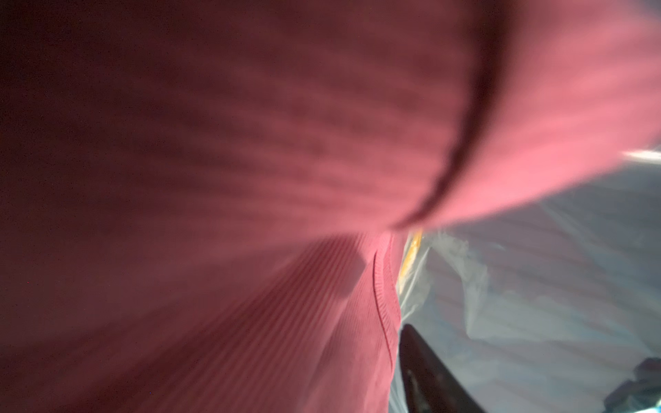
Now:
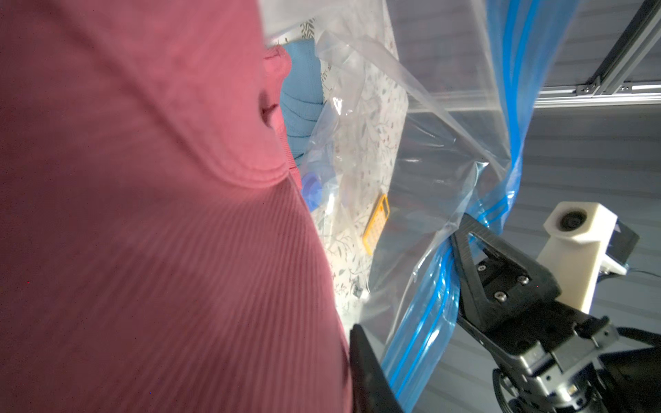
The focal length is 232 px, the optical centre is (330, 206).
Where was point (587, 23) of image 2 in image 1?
out of view
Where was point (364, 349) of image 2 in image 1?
on the gripper
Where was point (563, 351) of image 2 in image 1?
out of view
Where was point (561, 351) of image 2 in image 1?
out of view
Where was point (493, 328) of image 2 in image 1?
moved
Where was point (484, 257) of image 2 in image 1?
moved
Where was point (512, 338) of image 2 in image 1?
moved
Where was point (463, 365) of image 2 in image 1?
out of view
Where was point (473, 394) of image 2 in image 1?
out of view
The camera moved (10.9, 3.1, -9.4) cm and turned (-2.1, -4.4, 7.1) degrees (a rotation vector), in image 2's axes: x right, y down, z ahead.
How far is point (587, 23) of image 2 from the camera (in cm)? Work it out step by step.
In image 1: out of view, so can't triangulate
Depth ≈ 45.2 cm
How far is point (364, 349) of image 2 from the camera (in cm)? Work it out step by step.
In image 1: it moves with the camera, so can't triangulate
Depth ≈ 7.9 cm
